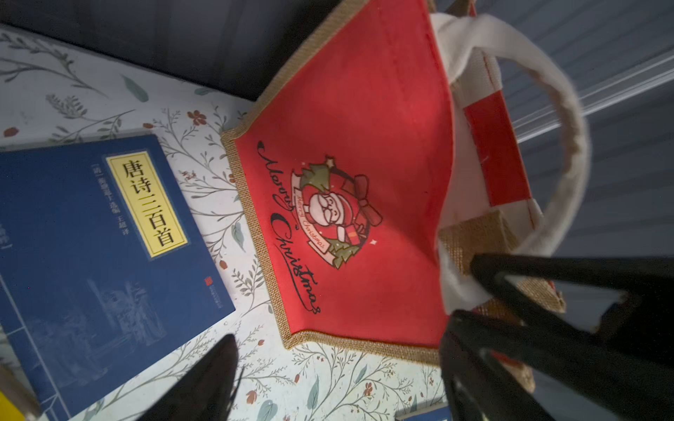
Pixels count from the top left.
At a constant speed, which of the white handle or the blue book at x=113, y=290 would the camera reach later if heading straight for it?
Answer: The blue book
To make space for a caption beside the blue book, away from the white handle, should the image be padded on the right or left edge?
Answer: Left
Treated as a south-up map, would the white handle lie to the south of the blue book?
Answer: Yes
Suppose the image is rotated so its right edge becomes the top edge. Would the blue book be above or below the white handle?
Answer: Below
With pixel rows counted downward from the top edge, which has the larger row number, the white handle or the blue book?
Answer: The blue book
